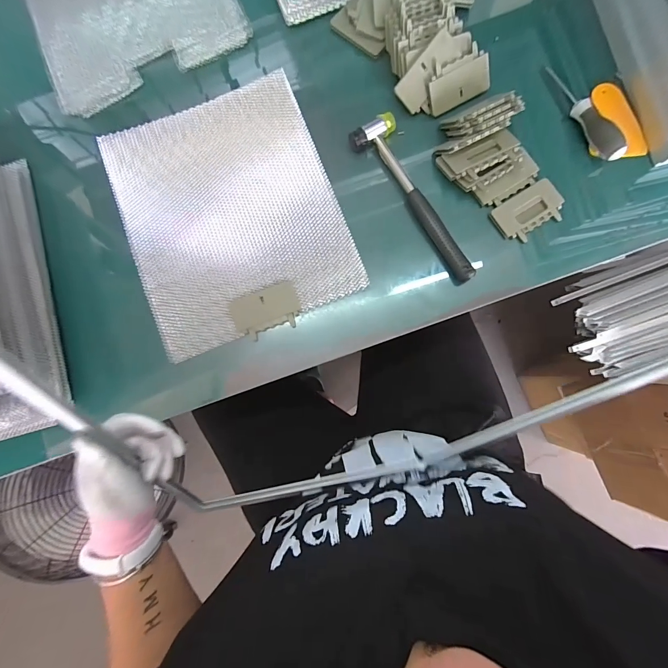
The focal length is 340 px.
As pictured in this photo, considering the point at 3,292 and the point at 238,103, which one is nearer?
the point at 3,292

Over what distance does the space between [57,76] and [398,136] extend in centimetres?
47.2

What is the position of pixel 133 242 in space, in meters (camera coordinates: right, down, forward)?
(-0.259, -0.118, 0.439)

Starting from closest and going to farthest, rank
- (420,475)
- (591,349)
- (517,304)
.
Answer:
(420,475) → (591,349) → (517,304)

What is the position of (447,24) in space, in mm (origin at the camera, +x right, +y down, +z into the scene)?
(142, -387, 423)

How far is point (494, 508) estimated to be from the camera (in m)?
0.247

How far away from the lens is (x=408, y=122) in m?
0.465

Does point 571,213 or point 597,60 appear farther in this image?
point 571,213

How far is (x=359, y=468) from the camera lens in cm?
40.6

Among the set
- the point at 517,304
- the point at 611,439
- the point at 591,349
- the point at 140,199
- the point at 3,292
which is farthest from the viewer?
the point at 517,304

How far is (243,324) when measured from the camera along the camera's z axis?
44.1 centimetres

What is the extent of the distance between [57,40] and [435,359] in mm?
714

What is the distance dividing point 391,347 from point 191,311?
330mm

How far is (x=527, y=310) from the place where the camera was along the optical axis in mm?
1058

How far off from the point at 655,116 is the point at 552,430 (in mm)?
890

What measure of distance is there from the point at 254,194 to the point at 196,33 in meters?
0.245

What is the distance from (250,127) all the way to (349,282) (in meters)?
0.259

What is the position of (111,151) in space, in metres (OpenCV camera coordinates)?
(-0.299, -0.245, 0.455)

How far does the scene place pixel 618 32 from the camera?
0.441m

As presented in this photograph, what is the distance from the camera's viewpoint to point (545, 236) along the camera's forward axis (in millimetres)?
647

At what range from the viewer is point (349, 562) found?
0.812ft

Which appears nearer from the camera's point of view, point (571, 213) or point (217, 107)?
point (217, 107)

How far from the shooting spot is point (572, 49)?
0.514 metres
